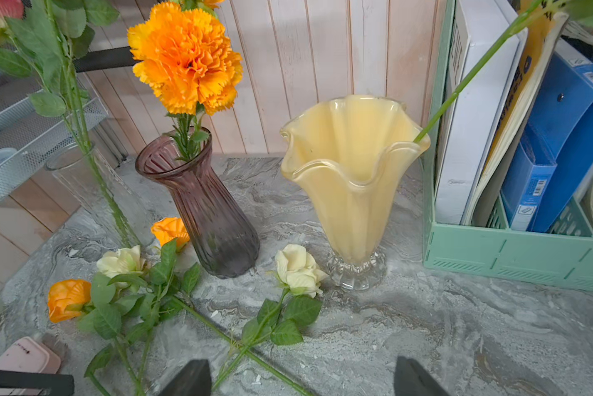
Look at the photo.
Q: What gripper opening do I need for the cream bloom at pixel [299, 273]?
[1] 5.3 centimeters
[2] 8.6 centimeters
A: 1
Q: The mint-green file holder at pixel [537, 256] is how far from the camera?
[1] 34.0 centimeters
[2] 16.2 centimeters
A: 1
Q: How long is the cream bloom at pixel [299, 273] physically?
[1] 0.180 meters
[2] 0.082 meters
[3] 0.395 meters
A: 2
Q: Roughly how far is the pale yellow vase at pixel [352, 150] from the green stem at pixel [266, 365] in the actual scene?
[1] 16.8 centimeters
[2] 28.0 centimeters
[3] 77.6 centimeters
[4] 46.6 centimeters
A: 2
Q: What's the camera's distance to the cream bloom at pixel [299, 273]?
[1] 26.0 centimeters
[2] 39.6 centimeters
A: 2
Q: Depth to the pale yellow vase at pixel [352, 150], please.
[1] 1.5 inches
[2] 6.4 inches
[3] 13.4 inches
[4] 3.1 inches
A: 3
